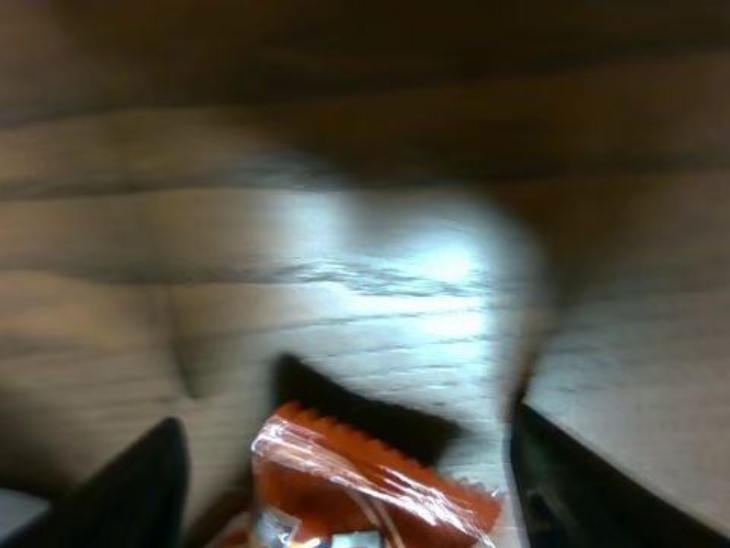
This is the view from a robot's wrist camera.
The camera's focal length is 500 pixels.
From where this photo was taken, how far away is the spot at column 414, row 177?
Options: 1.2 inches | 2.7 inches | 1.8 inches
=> 2.7 inches
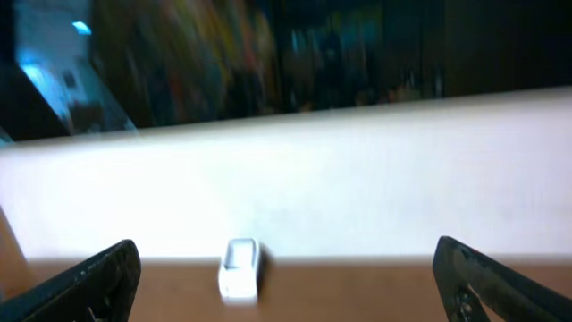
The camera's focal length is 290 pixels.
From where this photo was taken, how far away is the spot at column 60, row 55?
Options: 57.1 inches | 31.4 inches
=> 31.4 inches
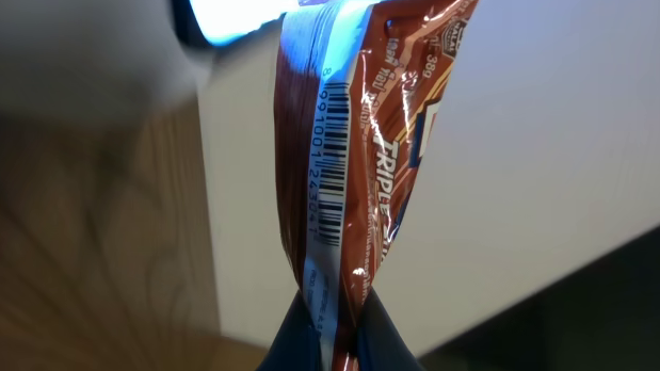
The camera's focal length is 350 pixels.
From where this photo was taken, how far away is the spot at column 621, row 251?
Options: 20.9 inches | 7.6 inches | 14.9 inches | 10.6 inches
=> 10.6 inches
